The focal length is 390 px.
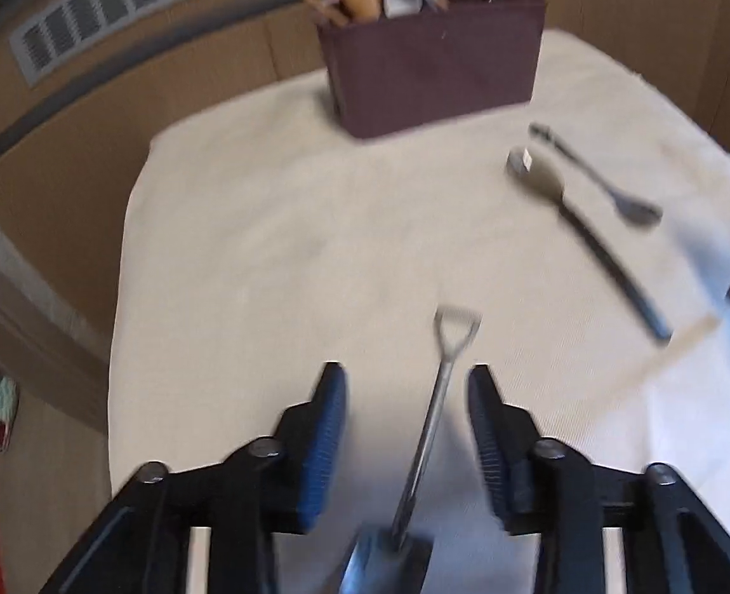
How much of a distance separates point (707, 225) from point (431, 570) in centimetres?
28.3

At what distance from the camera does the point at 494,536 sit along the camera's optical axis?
13.8 cm

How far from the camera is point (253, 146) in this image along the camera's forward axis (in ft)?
1.076

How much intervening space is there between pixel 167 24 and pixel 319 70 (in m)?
0.195

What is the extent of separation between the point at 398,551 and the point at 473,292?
138 mm

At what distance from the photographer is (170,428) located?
0.631 ft

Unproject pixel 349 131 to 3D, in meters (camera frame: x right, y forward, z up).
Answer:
(-0.015, 0.301, 0.135)

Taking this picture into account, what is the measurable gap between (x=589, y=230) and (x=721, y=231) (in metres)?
0.118

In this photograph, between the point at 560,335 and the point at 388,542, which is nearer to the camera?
the point at 388,542

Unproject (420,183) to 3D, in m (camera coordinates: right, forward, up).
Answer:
(0.038, 0.263, 0.079)

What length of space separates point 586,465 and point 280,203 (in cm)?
25.6

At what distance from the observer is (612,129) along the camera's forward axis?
0.879ft

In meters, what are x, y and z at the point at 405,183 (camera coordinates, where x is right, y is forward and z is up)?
(0.028, 0.265, 0.079)

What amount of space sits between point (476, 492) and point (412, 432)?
0.133 feet

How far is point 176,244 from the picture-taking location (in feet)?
0.896

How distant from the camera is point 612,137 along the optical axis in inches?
10.34

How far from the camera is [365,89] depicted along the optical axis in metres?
0.260

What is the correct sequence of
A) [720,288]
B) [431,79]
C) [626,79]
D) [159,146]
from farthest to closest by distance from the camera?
1. [159,146]
2. [626,79]
3. [431,79]
4. [720,288]

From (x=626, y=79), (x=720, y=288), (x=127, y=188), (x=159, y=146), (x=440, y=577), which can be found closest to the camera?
(x=440, y=577)

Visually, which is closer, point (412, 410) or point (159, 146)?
point (412, 410)

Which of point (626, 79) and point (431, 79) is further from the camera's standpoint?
point (626, 79)

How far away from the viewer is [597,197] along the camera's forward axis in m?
0.230

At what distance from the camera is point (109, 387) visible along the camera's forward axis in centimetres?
21.9
